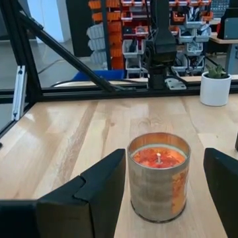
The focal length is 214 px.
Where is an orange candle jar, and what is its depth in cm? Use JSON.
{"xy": [158, 175], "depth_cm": 22.6}
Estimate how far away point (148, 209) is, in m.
0.26
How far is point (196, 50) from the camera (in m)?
2.07
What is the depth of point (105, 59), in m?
2.57
